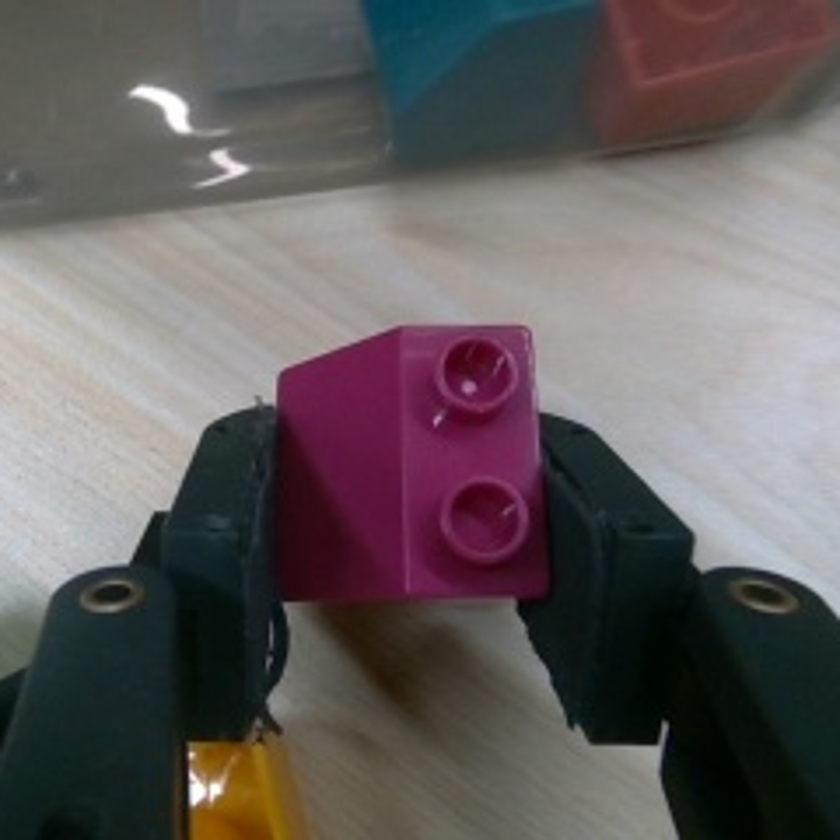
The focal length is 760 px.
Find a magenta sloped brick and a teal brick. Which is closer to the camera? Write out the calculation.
Magenta sloped brick: at (411, 474), depth ~ 8.3 cm
Teal brick: at (481, 71), depth ~ 11.7 cm
Comparison: 8.3 < 11.7
Answer: magenta sloped brick
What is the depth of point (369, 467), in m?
0.087
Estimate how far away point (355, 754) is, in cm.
11.3
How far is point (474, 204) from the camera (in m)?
0.140
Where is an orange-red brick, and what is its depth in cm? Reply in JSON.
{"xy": [712, 54], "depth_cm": 11.5}
